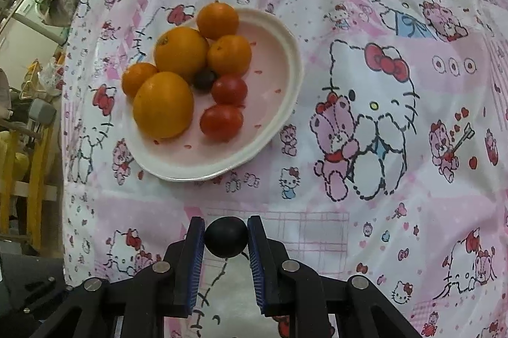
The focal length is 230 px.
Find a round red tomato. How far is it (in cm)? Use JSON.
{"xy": [221, 122], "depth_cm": 18.7}
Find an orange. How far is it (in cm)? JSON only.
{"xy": [163, 102], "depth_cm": 19.2}
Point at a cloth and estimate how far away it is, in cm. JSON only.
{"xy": [413, 197], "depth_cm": 12.8}
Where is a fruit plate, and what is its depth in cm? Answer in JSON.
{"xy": [188, 157], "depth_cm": 21.2}
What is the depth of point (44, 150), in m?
1.11
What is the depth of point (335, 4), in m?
0.18
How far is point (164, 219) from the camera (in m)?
0.21
